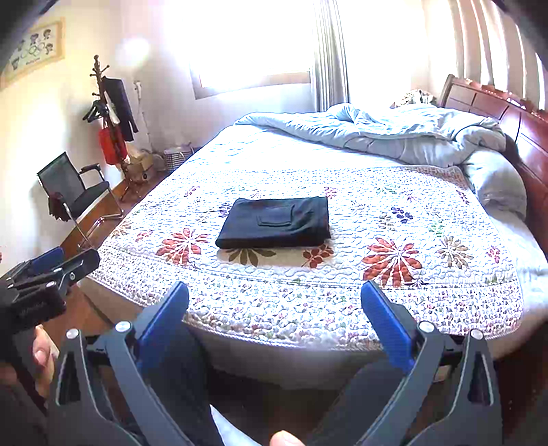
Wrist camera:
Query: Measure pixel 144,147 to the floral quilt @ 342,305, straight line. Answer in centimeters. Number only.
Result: 296.8
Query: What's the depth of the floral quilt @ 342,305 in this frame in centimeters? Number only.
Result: 41.0
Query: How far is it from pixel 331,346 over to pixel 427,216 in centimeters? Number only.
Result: 51.8
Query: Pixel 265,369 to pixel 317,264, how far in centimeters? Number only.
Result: 30.7
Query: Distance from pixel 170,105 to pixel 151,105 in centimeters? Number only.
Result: 29.2
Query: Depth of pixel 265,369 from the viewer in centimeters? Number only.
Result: 44.2
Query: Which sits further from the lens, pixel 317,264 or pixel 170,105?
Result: pixel 170,105
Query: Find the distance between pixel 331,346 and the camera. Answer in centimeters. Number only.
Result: 35.1
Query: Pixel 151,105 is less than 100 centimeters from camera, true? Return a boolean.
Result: False
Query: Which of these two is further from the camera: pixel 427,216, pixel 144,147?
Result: pixel 144,147
